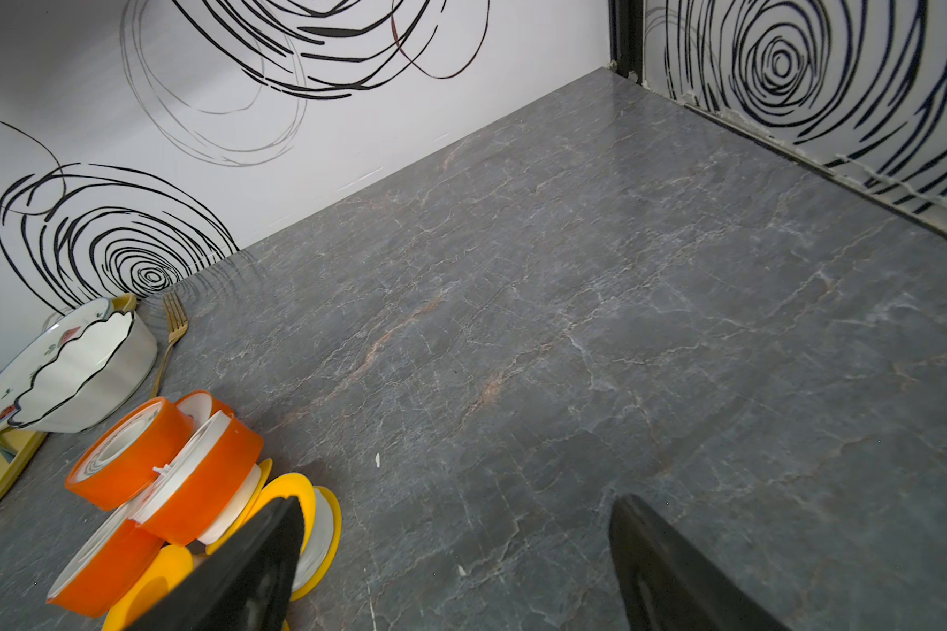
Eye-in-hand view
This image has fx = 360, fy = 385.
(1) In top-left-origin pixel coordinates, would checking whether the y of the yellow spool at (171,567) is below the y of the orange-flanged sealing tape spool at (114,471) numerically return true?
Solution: no
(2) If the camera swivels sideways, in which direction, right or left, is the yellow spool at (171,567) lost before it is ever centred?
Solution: right
